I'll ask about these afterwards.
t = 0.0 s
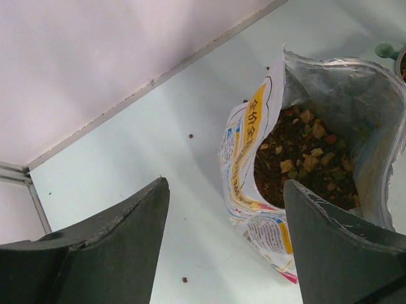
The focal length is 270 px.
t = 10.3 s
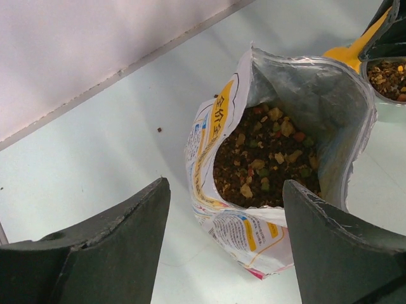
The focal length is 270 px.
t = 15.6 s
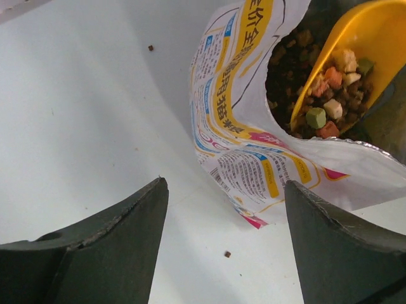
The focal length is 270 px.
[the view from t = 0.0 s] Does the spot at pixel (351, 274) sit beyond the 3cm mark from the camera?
yes
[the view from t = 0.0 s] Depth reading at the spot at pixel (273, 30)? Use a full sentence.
The spot at pixel (273, 30) has a depth from the camera of 61.3cm.
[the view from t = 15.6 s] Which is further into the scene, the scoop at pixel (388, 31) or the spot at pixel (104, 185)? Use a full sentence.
Of the scoop at pixel (388, 31) and the spot at pixel (104, 185), the more distant from the viewpoint is the spot at pixel (104, 185).
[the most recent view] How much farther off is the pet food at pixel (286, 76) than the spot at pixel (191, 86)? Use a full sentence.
The pet food at pixel (286, 76) sits deeper in the scene than the spot at pixel (191, 86), by 4.6cm.
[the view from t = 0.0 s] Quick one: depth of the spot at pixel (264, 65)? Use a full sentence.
Seen from the camera, the spot at pixel (264, 65) lies at a depth of 59.2cm.
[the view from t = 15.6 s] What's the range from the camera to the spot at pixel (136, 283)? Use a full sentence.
The camera's distance to the spot at pixel (136, 283) comes out to 10.4cm.
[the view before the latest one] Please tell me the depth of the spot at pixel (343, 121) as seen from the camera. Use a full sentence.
In camera coordinates, the spot at pixel (343, 121) has a depth of 31.5cm.
